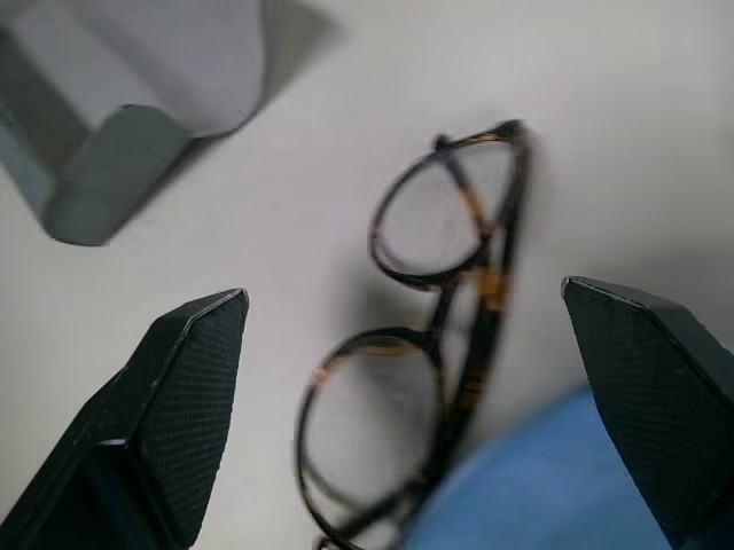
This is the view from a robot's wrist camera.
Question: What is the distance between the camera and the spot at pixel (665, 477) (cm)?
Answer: 6.9

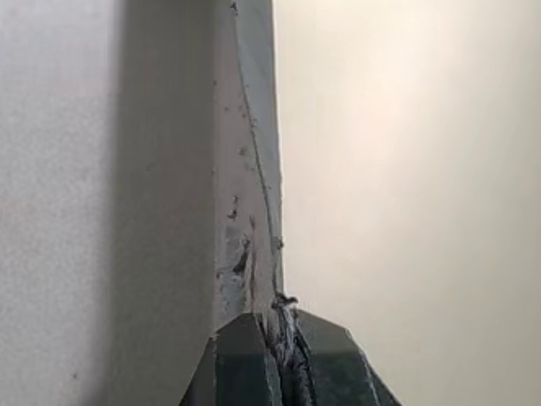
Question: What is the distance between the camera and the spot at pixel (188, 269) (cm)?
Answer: 11.4

